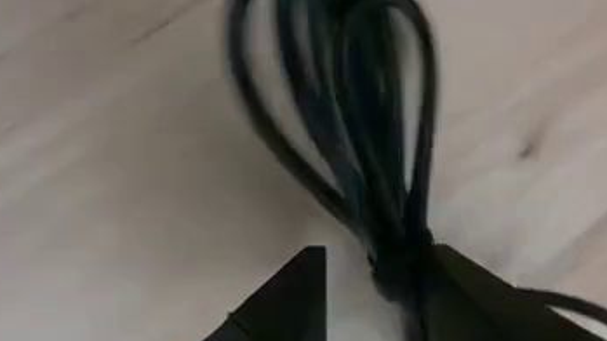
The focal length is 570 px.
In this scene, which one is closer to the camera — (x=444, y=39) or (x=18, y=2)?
(x=18, y=2)

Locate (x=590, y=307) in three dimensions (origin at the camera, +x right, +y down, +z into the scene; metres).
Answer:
(0.066, 0.031, 0.127)

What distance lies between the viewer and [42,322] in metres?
0.094

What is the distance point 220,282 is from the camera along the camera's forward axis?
3.97 inches

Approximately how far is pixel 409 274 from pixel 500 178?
0.087 feet

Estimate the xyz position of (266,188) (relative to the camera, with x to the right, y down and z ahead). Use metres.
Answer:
(-0.006, 0.003, 0.098)

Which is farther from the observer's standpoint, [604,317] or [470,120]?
[604,317]

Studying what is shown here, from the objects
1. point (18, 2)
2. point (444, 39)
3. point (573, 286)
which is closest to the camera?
point (18, 2)

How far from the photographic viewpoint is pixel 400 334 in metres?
0.118

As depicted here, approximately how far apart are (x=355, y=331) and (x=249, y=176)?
0.041 meters

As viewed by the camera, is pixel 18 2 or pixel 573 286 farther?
pixel 573 286

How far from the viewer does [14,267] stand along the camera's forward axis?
0.295 ft

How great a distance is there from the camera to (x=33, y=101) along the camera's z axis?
8.3 centimetres

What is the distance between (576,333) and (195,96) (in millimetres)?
63

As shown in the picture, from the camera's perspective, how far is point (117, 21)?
83 mm

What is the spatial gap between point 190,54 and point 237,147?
0.017 m

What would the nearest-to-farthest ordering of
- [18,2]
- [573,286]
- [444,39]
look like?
[18,2], [444,39], [573,286]

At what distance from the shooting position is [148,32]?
84 mm

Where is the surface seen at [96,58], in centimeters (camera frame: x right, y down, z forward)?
(-3.0, -1.7, 8.3)

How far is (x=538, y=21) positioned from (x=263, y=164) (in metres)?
0.057

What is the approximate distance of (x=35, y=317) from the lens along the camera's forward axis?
3.68 inches

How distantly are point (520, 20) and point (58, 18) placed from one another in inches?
3.04

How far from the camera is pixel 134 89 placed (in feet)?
0.283
